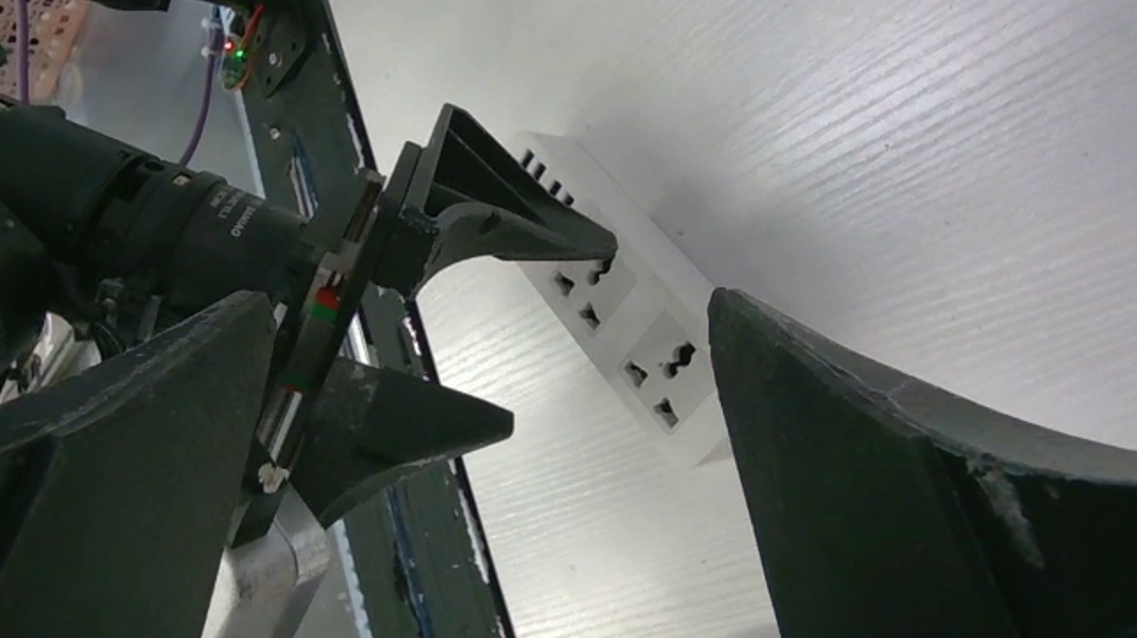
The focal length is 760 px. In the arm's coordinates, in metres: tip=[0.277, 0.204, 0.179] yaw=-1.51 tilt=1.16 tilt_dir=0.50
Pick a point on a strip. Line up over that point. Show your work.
Strip: pixel (624, 325)
Spot straight below the gripper: (826, 296)
Error right in the image ≈ -0.067 m
Error up in the image ≈ -0.012 m
Image right, in the arm's axes = (cos(yaw), sin(yaw)) = (cos(-1.51), sin(-1.51)) = (0.061, -0.998)
Image up, in the arm's axes = (-sin(yaw), cos(yaw)) = (0.998, 0.061)
Move = error right * image right + error up * image up = -0.067 * (0.061, -0.998) + (-0.012) * (0.998, 0.061) = (-0.016, 0.066) m
Target = tip + move = (0.277, 0.204) + (-0.016, 0.066) = (0.261, 0.270) m
Distance to move = sqrt((-0.016)^2 + 0.066^2) = 0.068 m
Lined up already (within 0.02 m)? 0.068 >= 0.02, so no
